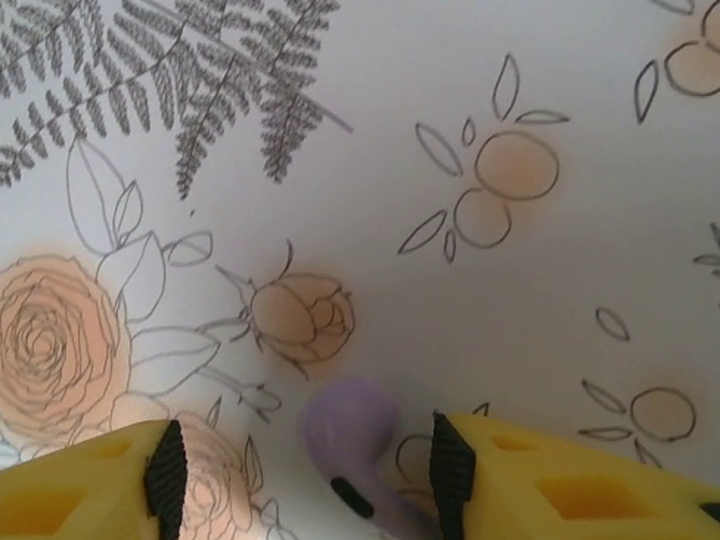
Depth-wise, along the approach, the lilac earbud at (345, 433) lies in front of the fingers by 0.5 cm.
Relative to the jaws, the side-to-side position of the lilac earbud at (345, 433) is 0.6 cm right.
